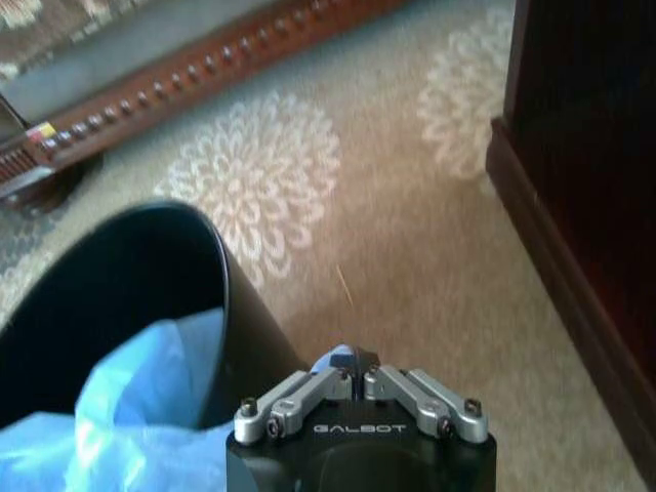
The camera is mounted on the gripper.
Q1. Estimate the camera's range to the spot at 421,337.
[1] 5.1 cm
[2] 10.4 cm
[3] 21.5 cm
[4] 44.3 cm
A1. [4] 44.3 cm

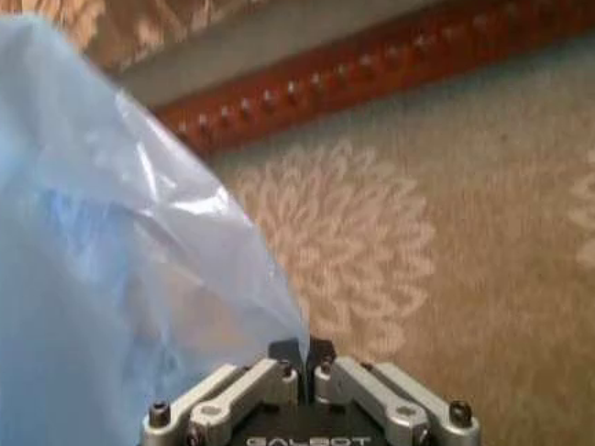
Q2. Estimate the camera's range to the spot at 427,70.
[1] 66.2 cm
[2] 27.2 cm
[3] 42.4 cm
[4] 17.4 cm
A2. [1] 66.2 cm

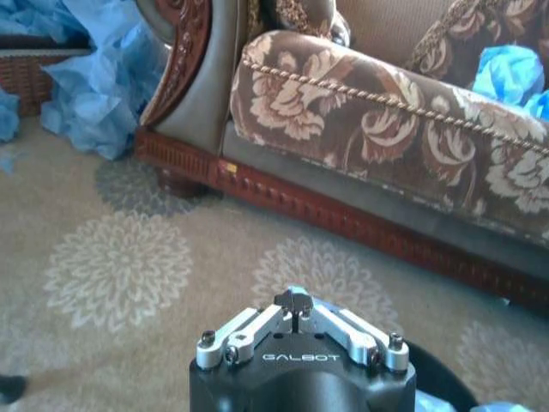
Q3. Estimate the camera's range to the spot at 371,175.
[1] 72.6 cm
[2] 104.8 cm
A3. [1] 72.6 cm

